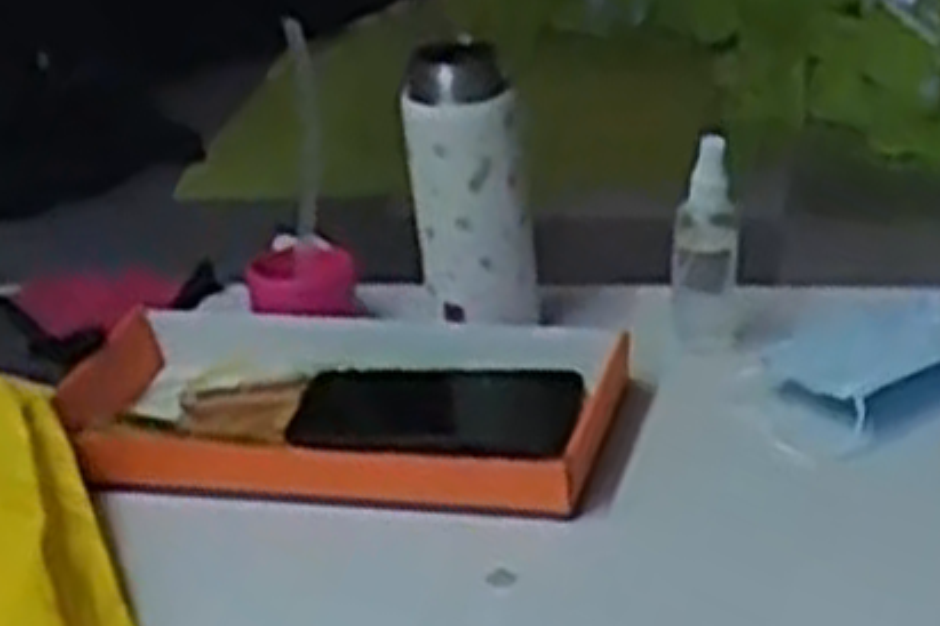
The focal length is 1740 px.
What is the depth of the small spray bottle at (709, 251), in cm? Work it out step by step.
Edges: (704, 134), (704, 346)
Physical size ≈ 13.1 cm
Size in the image = 346 - 134 = 212 px
Depth = focal length * physical size / size in the image = 1740 * 13.1 / 212 = 107.5 cm
